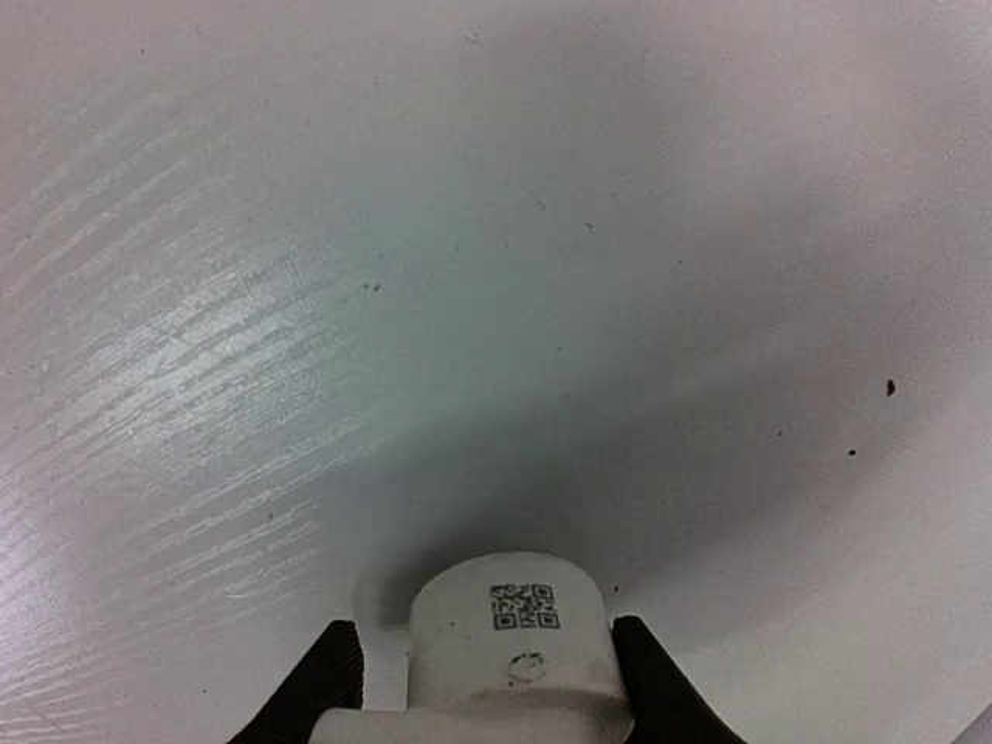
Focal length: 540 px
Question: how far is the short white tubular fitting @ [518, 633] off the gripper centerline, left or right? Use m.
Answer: 0.003 right

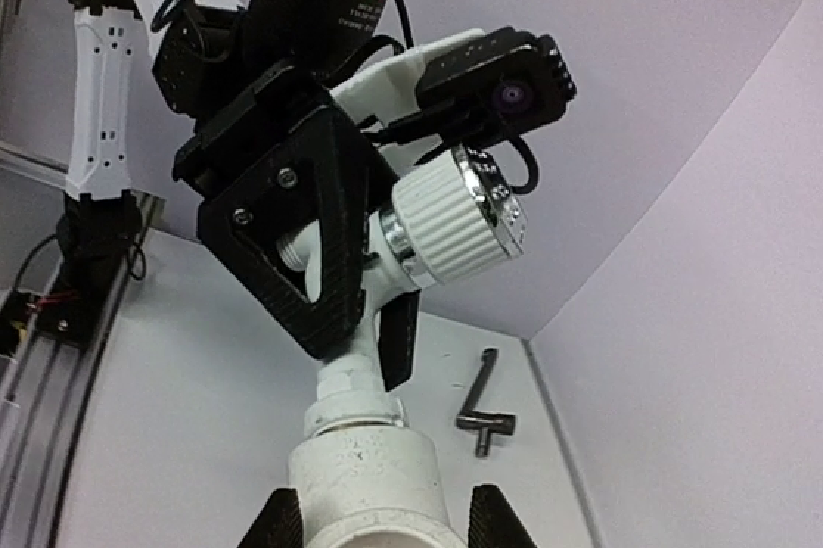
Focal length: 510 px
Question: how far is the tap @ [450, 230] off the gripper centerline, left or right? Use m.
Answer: 0.015 right

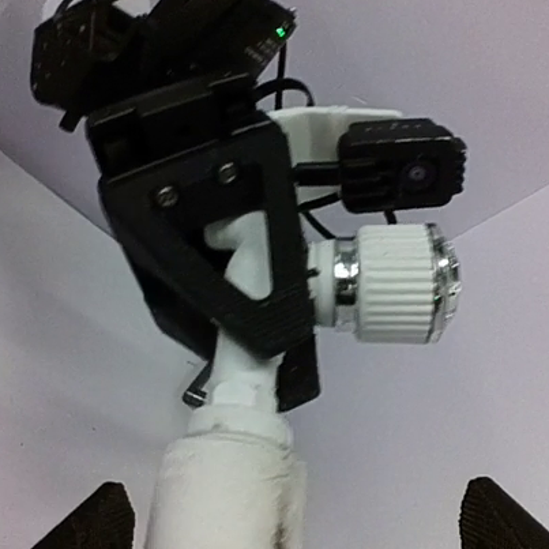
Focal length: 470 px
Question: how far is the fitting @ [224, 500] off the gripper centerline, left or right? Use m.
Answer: 0.017 left

